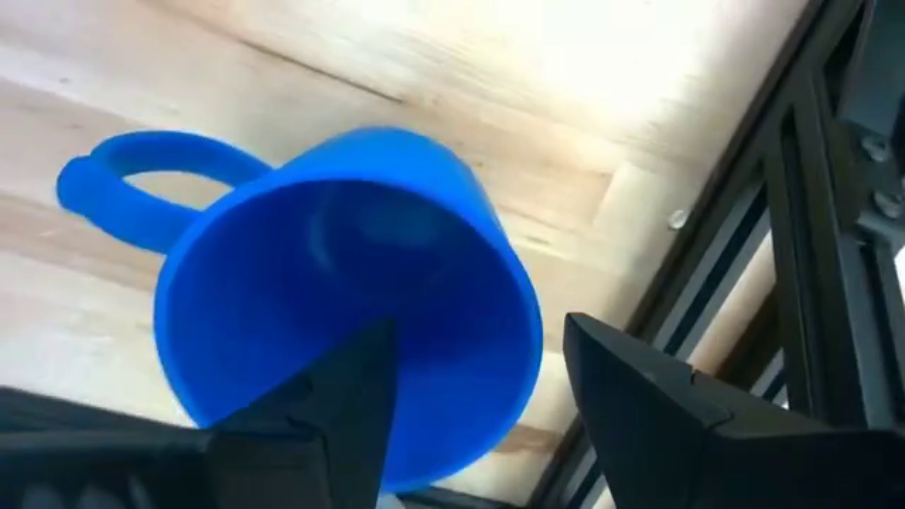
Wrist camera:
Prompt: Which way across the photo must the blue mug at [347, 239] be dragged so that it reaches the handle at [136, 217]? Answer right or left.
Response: left

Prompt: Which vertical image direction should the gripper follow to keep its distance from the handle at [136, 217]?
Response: down

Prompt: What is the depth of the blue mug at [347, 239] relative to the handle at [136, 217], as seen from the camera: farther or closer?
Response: farther

